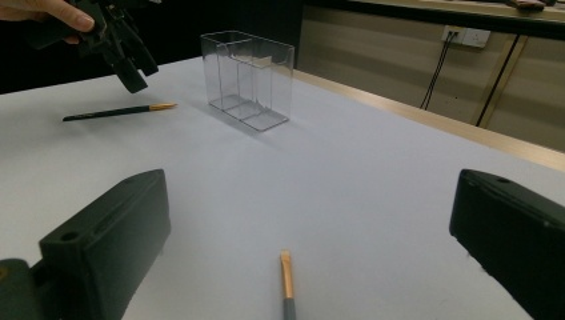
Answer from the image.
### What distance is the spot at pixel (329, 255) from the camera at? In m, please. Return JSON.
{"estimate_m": 0.221}

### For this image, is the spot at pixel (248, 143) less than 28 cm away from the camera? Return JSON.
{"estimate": false}

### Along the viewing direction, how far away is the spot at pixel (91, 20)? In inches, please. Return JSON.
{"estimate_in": 12.6}

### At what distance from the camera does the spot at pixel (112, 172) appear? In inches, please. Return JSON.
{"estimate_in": 11.7}

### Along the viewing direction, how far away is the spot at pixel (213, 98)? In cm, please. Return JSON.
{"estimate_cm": 42.7}

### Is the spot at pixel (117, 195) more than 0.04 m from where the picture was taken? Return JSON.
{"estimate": true}

